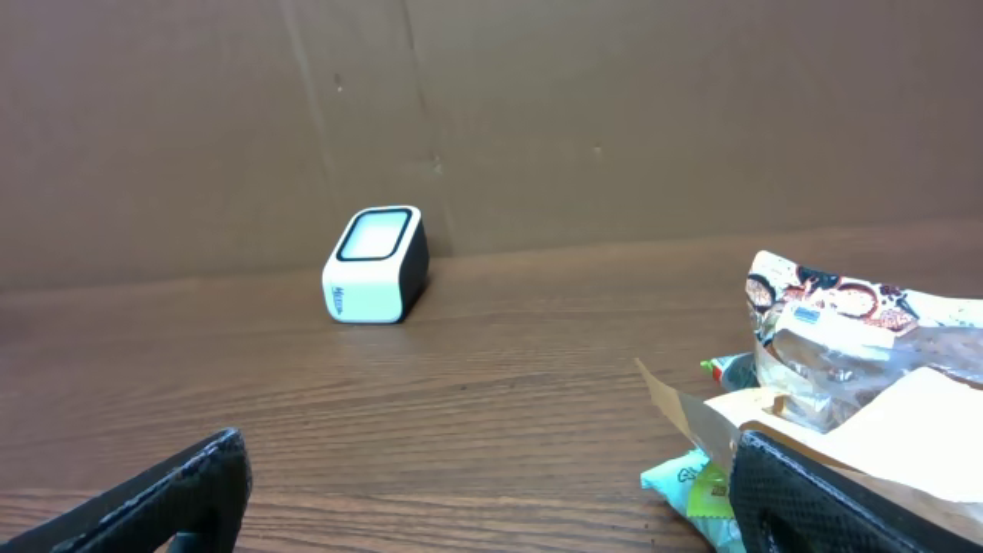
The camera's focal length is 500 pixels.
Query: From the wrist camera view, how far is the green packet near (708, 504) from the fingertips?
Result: Around 16.4 cm to the green packet near (708, 504).
